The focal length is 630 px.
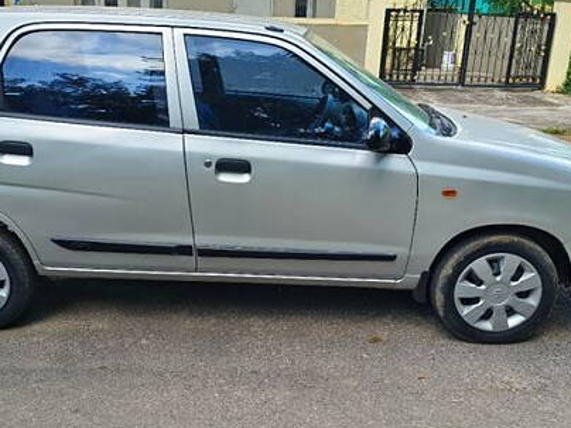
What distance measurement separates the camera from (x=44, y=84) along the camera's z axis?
3.41 meters

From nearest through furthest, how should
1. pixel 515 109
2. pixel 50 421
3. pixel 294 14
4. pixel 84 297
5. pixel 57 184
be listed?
pixel 50 421 < pixel 57 184 < pixel 84 297 < pixel 515 109 < pixel 294 14

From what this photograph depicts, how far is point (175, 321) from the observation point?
3819 mm

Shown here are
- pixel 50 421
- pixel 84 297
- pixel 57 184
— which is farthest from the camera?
pixel 84 297

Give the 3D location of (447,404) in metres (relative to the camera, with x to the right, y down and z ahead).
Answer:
(0.79, 0.93, 3.17)

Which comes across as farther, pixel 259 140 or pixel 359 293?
pixel 359 293

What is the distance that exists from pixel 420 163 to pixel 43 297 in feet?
8.36

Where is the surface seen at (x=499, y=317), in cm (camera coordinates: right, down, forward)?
(120, 58, 367)

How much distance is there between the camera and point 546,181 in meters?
3.52

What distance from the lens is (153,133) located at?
3.39 metres

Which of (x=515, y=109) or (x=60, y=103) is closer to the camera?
(x=60, y=103)

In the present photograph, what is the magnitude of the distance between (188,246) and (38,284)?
1247 millimetres

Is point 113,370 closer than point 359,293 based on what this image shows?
Yes

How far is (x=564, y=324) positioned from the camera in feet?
13.2

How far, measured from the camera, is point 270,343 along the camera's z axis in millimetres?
3626

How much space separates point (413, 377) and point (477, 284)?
669mm

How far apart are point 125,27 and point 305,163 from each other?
1.27 m

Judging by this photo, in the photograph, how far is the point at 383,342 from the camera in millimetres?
3700

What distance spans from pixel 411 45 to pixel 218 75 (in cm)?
1240

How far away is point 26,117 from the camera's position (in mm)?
3366

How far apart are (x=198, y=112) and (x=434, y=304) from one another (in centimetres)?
174

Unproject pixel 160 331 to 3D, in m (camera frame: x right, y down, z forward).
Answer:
(-0.74, 0.70, 3.70)

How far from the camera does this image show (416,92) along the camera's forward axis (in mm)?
13086
